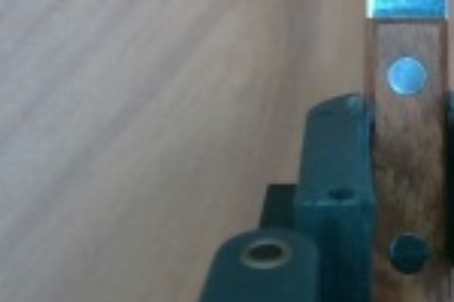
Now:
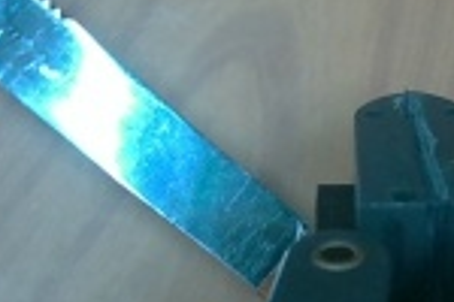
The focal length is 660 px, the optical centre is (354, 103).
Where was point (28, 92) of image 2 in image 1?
moved
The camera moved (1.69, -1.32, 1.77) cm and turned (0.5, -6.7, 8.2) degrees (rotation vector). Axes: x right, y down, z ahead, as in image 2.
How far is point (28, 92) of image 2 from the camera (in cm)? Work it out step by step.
Match in image 1: it moved, so can't triangulate
Depth by eye ~ 11.1 cm
